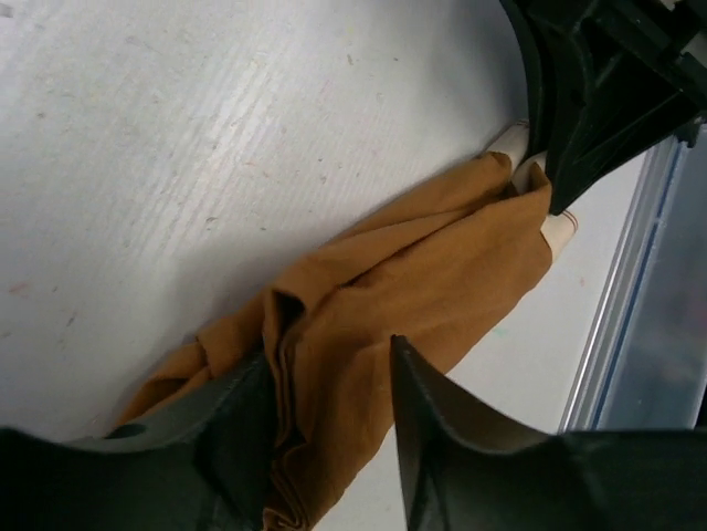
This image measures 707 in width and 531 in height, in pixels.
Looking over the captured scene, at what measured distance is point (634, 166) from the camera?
37.0 cm

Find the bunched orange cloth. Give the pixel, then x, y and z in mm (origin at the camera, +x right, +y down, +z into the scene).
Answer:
(420, 267), at (23, -1, 168)

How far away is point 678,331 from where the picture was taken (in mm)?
557

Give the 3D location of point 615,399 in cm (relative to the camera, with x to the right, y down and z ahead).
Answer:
(25.1, 12.9, 42.0)

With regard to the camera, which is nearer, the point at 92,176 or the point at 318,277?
the point at 92,176

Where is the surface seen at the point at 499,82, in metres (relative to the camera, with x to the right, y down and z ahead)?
(0.070, -0.093, 0.214)

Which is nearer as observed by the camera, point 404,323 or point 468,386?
point 404,323

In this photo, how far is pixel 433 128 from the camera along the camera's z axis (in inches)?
7.37

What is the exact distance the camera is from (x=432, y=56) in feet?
0.59

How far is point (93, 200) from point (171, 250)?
0.076 feet

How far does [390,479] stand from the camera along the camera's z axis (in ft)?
0.67

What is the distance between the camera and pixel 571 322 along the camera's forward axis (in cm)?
32.8

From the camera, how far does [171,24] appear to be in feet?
0.37

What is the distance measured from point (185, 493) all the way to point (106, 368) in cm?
5.9

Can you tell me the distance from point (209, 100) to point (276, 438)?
0.10 m

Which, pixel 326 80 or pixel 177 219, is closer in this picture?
pixel 177 219

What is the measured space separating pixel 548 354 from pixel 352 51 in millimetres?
248

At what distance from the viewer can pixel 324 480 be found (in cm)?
14.0
